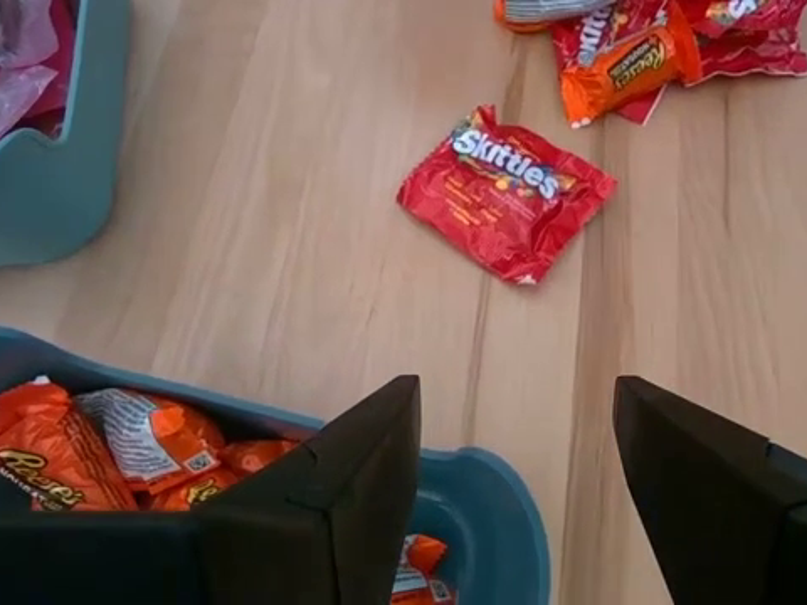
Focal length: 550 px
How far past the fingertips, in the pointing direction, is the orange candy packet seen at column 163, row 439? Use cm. ~5.7 cm
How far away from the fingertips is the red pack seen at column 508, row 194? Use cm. ~16.9 cm
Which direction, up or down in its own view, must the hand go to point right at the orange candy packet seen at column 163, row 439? down
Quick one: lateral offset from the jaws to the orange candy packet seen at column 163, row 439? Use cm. left 11.4 cm
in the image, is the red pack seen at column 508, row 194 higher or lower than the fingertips higher
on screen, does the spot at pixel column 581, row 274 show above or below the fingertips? above
